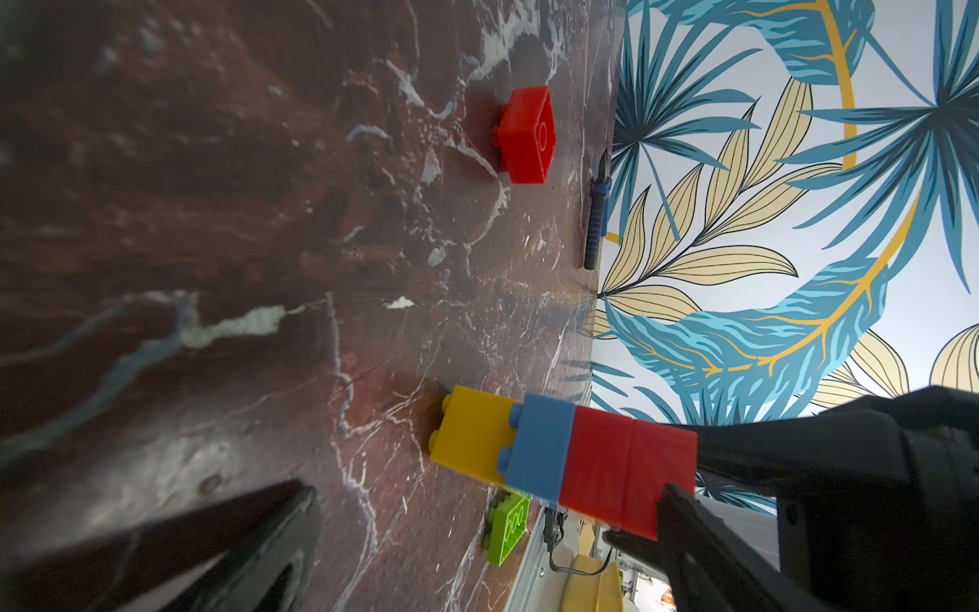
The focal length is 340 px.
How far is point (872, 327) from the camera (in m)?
0.58
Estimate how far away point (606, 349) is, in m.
0.79
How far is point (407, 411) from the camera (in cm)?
13.6
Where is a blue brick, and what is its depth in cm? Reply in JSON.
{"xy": [545, 417], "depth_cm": 12.1}
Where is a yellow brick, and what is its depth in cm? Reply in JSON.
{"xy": [474, 432], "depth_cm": 14.1}
